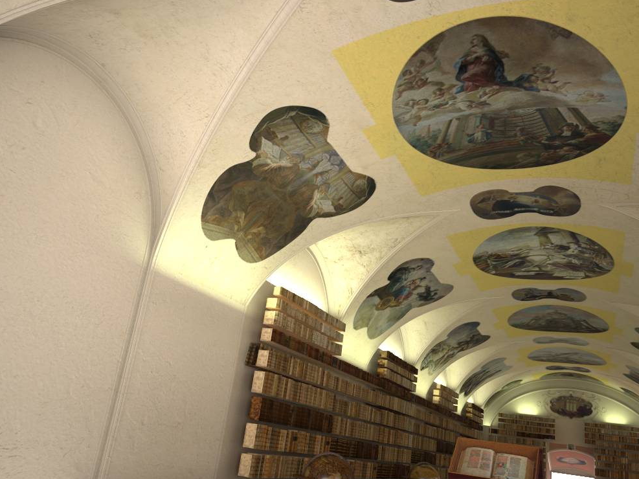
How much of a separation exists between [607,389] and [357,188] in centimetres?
3068

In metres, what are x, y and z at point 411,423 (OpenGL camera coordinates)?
(3.52, -7.04, -21.91)

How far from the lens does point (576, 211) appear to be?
13.4 meters

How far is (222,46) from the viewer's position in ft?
27.9

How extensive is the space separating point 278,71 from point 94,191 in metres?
3.43

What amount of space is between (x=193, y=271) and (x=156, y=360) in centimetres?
182

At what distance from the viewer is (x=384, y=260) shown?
15671 mm

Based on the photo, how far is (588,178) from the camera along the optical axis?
463 inches

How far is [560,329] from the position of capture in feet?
80.8

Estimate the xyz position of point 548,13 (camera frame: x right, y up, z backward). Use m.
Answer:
(3.08, 3.04, -7.80)

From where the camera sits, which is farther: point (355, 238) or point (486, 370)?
point (486, 370)

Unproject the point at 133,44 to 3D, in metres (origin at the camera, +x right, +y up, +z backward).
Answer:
(-2.76, 2.88, -8.52)

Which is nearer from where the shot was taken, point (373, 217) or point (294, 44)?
point (294, 44)

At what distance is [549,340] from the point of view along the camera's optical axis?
27.0 meters

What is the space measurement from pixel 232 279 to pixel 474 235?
6960 mm

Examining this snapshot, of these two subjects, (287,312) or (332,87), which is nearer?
(332,87)

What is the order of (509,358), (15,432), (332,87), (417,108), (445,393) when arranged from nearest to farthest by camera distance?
(15,432)
(332,87)
(417,108)
(445,393)
(509,358)

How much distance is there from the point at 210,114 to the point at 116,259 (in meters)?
2.81

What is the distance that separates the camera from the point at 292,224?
1239cm

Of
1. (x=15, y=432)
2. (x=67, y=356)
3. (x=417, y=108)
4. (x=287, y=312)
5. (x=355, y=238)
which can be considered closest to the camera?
(x=15, y=432)

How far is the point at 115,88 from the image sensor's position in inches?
366

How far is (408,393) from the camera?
21.7m

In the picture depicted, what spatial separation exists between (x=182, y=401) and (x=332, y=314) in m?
6.83
